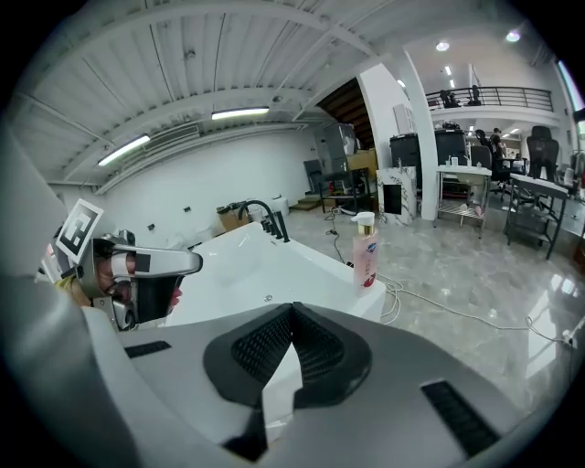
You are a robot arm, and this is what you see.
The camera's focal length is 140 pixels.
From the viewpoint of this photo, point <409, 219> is 1.61 m away.
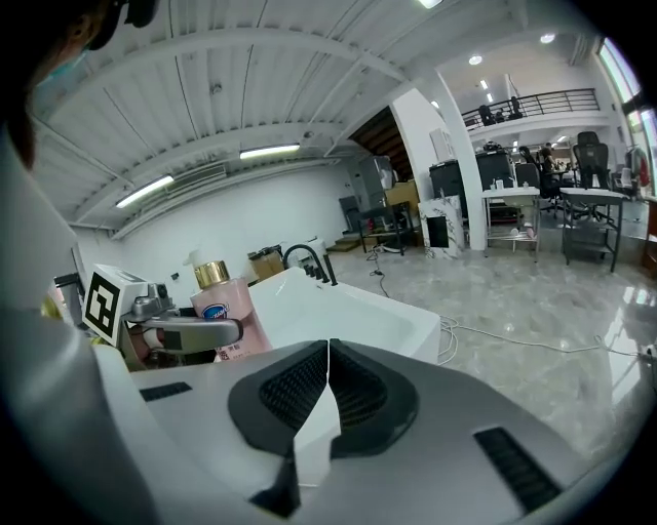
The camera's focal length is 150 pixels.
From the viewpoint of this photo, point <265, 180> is 3.53 m away.
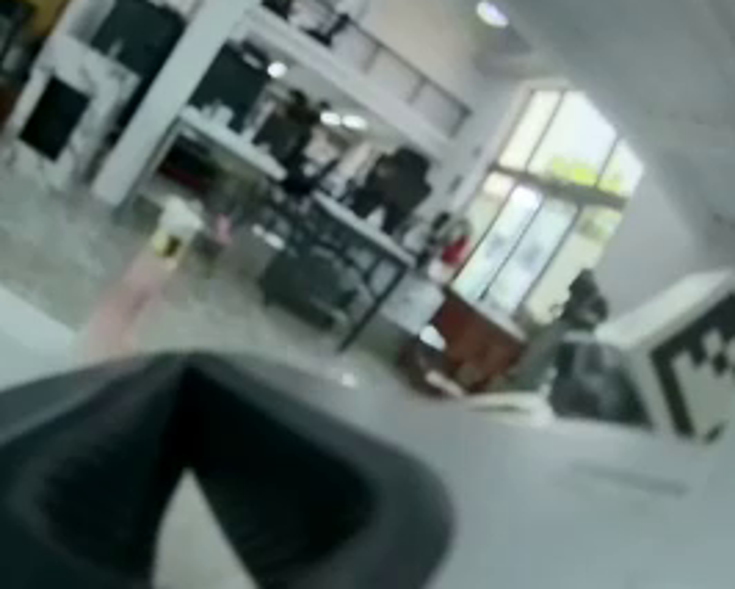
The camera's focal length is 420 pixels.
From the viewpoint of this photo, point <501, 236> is 7.80 m away.
